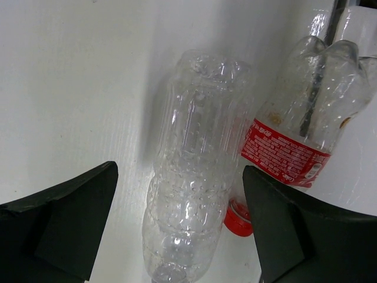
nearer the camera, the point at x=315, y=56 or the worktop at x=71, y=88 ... point at x=315, y=56
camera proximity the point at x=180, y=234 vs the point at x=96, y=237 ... point at x=96, y=237
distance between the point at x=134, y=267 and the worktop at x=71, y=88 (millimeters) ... 185
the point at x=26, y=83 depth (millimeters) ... 208
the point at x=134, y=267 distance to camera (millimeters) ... 234
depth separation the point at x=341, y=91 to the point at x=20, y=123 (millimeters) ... 75
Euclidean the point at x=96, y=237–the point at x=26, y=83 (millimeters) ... 168
